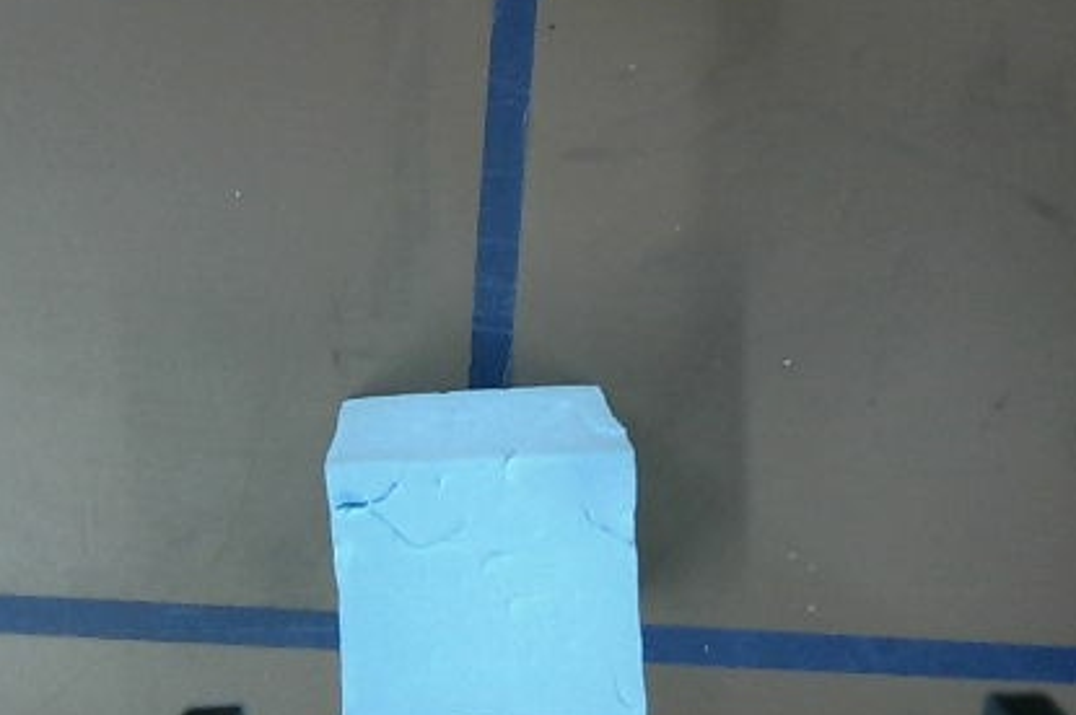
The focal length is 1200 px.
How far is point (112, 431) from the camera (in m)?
0.28
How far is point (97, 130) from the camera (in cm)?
27.4
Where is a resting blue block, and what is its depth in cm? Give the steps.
Location: (480, 506)
Opposite edges: (337, 581), (635, 565)
Size in pixels = √((635 − 337)² + (581 − 565)²) = 298 px
Physical size ≈ 5.8 cm
Distance = focal length × physical size ÷ size in pixels = 1200 × 5.8 ÷ 298 = 23.4 cm
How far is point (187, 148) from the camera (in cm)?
27.6
